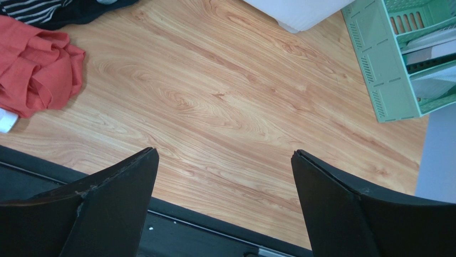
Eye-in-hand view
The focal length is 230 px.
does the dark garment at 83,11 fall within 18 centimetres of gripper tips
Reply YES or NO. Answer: NO.
